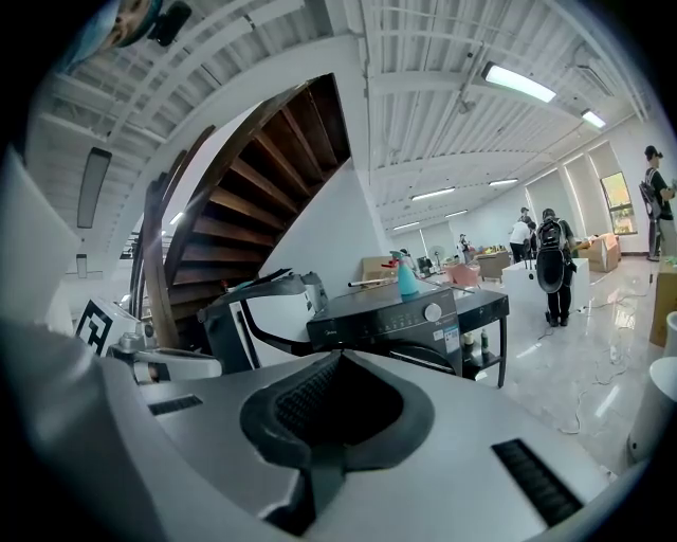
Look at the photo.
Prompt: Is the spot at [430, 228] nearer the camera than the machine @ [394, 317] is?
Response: nope

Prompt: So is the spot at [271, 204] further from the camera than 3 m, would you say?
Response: nope

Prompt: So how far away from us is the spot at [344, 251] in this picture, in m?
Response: The distance between the lens and the spot at [344, 251] is 2.019 m.

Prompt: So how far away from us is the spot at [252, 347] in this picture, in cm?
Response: The spot at [252, 347] is at a depth of 75.7 cm.

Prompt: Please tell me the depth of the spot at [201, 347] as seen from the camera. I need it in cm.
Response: The spot at [201, 347] has a depth from the camera of 132.3 cm.

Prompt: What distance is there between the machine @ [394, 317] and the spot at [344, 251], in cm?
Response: Between the machine @ [394, 317] and the spot at [344, 251], the distance is 154.2 cm.

